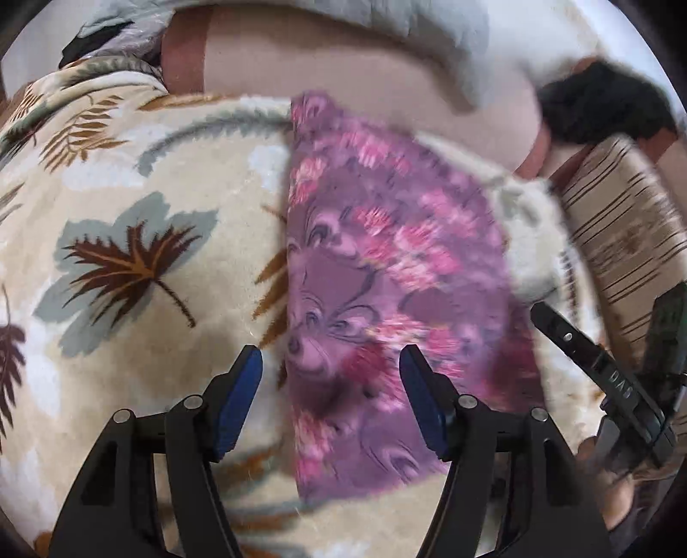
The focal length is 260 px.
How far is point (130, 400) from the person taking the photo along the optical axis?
0.107 meters

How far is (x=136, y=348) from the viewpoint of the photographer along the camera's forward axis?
0.401 ft

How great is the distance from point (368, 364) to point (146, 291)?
0.468 ft

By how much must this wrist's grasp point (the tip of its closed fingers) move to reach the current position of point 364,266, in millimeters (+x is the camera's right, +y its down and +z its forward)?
(19, -43, 20)

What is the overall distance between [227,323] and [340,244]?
0.082 meters

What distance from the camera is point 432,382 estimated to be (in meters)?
0.084

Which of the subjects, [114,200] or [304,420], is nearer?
[304,420]

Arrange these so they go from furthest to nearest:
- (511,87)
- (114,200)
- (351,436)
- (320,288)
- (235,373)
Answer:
(511,87) → (114,200) → (320,288) → (351,436) → (235,373)

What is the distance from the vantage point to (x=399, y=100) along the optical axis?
0.326 m

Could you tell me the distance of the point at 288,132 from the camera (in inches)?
10.00

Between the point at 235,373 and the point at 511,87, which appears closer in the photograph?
the point at 235,373

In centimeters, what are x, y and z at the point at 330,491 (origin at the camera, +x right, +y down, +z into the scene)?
(0.0, 10.1, 9.7)

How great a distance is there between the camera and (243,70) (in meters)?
0.270

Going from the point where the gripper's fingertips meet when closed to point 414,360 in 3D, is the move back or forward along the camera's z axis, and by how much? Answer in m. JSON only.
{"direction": "back", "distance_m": 0.033}

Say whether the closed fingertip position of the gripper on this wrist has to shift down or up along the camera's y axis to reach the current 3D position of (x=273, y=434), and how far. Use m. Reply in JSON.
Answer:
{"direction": "down", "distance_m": 0.051}

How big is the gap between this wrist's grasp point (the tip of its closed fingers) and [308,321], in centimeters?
1.8

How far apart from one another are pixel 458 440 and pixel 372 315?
0.277 ft

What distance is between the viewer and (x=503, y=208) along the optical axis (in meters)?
0.320

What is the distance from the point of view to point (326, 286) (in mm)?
141

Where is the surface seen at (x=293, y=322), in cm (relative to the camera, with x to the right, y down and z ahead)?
(-1.9, 2.2, 13.4)

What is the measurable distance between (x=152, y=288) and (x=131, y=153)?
164 millimetres

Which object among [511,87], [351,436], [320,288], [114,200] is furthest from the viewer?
[511,87]

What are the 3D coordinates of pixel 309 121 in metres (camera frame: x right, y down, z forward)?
(-0.019, -0.143, 0.206)

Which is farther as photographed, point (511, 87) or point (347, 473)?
point (511, 87)

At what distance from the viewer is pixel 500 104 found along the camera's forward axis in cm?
31.8

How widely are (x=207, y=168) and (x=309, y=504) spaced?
0.868 ft

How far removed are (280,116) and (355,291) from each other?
0.817 feet
